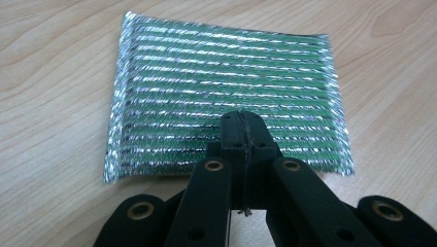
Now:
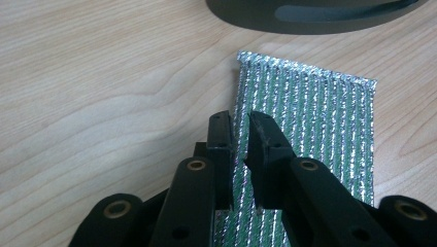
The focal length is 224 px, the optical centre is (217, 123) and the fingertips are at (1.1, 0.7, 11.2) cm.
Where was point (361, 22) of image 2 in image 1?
out of view
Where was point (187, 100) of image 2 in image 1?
[38, 59]
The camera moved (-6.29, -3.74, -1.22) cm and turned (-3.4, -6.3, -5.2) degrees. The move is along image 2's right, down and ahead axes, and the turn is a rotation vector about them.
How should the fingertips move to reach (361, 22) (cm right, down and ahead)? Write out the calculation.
In image 1: out of view, so can't triangulate
Estimated depth ≈ 16.6 cm
Right of the camera ≈ 10.8 cm
Down from the camera ≈ -7.6 cm
From the fingertips = (right, down, depth) − fingertips = (10.8, -7.6, 16.6) − (1.1, 0.7, 11.2) = (9.7, -8.3, 5.4) cm
Would closing now pinch that exact spot? no
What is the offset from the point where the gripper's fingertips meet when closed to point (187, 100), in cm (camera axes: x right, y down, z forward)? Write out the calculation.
In image 1: (38, 59)
Lens distortion: small
Corrected for the turn = (38, 59) rotated by (3.4, 6.3, 5.2) degrees = (79, 36)
Disparity in x = 79 − 187 = -108 px
Pixels from centre = 79 − 217 = -138 px
Depth = (focal length × move right − pixels from centre × move ahead) ÷ disparity = (224 × (-6.29) − (-138) × (-1.22)) ÷ (-108) = (-1408.96 − 168.36) ÷ (-108) = -1577.32 ÷ (-108) = 14.6 cm
Right of the camera = (x − centre x) × depth ÷ focal length = (187 − 217) × 14.6 ÷ 224 = -2.0 cm
Down from the camera = (y − centre y) × depth ÷ focal length = (100 − 123) × 14.6 ÷ 224 = -1.5 cm
From the fingertips = (right, down, depth) − fingertips = (-2.0, -1.5, 14.6) − (1.1, 0.7, 11.2) = (-3.1, -2.2, 3.4) cm
Would closing now pinch that exact spot? no
